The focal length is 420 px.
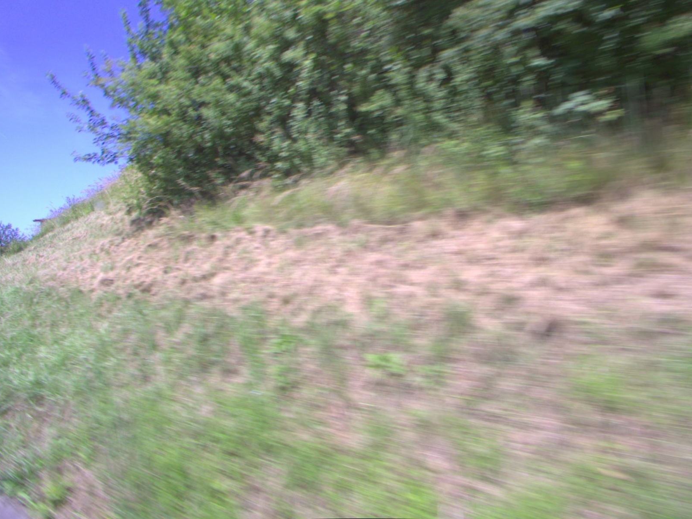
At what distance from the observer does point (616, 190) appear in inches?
126

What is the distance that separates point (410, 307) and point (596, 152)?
196 cm

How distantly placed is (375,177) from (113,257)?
464cm

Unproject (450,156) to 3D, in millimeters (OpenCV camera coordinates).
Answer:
(1103, -1043, 4473)

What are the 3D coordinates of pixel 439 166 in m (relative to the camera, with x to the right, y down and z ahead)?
(1.00, -0.96, 4.51)

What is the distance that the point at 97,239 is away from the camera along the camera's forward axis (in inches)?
341

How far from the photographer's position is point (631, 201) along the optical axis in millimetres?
3116

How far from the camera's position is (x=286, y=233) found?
493 cm

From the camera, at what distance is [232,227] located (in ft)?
18.4

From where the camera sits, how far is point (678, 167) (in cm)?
304

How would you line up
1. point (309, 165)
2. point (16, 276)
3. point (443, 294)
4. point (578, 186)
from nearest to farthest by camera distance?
point (443, 294) → point (578, 186) → point (309, 165) → point (16, 276)

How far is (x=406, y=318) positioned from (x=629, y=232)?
1656mm

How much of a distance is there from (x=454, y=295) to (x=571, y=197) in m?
1.29

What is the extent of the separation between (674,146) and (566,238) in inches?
43.6

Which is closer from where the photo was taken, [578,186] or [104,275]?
[578,186]

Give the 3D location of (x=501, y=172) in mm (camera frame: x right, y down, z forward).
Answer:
(1392, -746, 3756)

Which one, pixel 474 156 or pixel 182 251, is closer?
pixel 474 156

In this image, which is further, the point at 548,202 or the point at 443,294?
the point at 548,202

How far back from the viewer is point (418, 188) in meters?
4.06

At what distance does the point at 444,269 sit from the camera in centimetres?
320

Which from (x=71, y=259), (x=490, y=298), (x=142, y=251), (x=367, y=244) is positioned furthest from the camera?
(x=71, y=259)

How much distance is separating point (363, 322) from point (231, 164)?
14.5ft

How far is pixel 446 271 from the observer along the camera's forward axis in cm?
317
